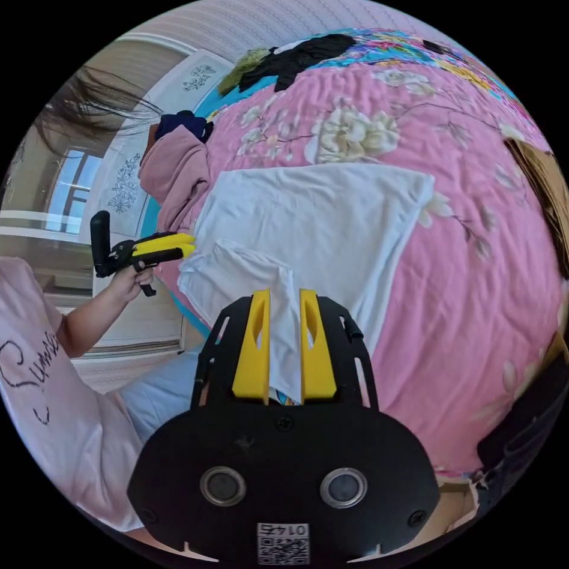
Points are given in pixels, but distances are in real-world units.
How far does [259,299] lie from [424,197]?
197 mm

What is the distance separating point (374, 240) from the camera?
15.9cm

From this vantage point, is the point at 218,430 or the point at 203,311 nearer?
the point at 218,430

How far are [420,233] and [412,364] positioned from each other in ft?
0.435

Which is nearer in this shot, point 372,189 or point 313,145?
point 372,189

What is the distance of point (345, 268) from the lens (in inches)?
6.95

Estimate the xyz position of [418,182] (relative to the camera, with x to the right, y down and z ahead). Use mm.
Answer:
(150, -117, 133)

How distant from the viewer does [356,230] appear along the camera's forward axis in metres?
0.174

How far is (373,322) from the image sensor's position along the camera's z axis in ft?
0.507

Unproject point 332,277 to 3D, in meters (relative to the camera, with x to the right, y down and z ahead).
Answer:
(0.054, -0.008, 0.185)

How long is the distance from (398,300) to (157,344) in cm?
179.1

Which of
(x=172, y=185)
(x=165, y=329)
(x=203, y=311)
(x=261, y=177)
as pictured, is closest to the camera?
(x=261, y=177)

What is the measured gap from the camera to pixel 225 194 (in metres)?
0.317

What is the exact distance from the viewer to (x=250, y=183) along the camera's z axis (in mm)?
285

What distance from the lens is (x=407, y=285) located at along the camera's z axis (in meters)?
0.140

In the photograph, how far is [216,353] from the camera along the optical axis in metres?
0.071

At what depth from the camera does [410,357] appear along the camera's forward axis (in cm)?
13.1

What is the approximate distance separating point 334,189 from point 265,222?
0.115m

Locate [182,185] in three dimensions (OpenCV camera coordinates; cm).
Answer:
(-29.5, -29.1, 39.2)

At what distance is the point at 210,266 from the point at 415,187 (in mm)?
347

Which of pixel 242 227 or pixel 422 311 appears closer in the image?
pixel 422 311

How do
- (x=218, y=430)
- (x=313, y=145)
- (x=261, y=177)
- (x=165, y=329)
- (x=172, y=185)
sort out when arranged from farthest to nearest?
(x=165, y=329), (x=172, y=185), (x=261, y=177), (x=313, y=145), (x=218, y=430)

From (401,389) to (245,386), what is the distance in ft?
0.565
